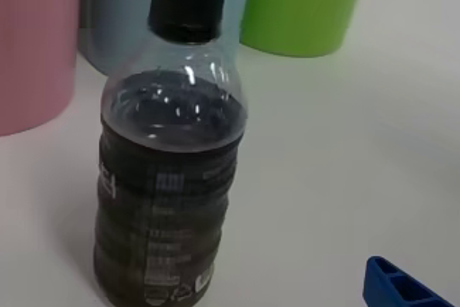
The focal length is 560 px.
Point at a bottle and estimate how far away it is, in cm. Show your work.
Location: (171, 133)
Edge pixels: (101, 140), (237, 147)
Size in the image = √((237 − 101)² + (147 − 140)²) = 136 px
Real size ≈ 6.2 cm
Depth = focal length × real size / size in the image = 560 × 6.2 / 136 = 25.5 cm
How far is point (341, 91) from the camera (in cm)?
53.9
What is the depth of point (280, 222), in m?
0.372
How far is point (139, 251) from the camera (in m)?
0.272
